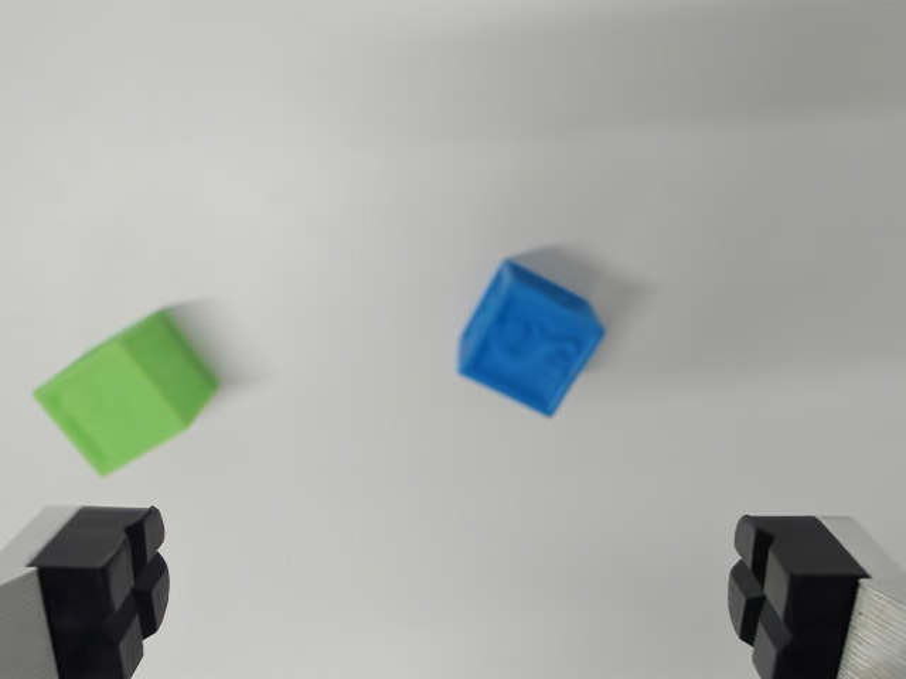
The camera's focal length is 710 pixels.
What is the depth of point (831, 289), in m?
0.39
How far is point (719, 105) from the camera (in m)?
0.36
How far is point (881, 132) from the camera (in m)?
0.36
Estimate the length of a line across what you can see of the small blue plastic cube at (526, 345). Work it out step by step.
Real span: about 6.6 cm
Endpoints: (501, 392), (560, 285)
Apparent span = sqrt((560 - 501)^2 + (392 - 285)^2) = 122 px
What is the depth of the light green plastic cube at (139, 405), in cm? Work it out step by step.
Real span: about 5.6 cm
Endpoints: (97, 346), (165, 441)
Apparent span = sqrt((165 - 97)^2 + (441 - 346)^2) = 117 px
Depth = focal length * real span / apparent span = 710 * 5.6 / 117 = 34.0 cm
